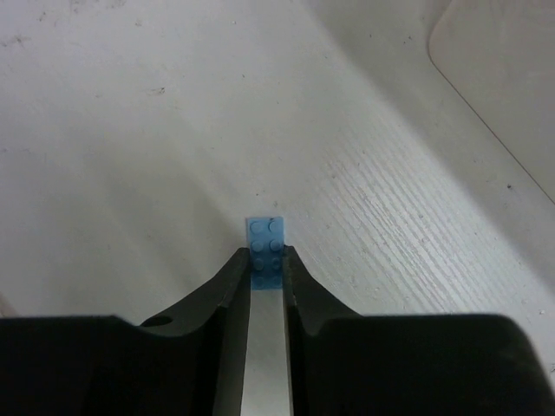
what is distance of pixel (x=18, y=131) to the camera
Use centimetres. The range from the camera to pixel (x=18, y=131) is 14.8 cm.
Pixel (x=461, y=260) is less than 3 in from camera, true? nope
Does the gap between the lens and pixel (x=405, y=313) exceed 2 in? yep
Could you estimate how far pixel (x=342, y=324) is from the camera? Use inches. Pixel (x=342, y=324) appears at a camera distance of 1.3 in.
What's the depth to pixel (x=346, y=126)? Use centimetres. The camera sees pixel (x=346, y=126) at a depth of 15.1 cm.
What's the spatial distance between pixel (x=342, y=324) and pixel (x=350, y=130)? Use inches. distance from pixel (x=342, y=324) to pixel (x=350, y=130) is roughly 5.1 in
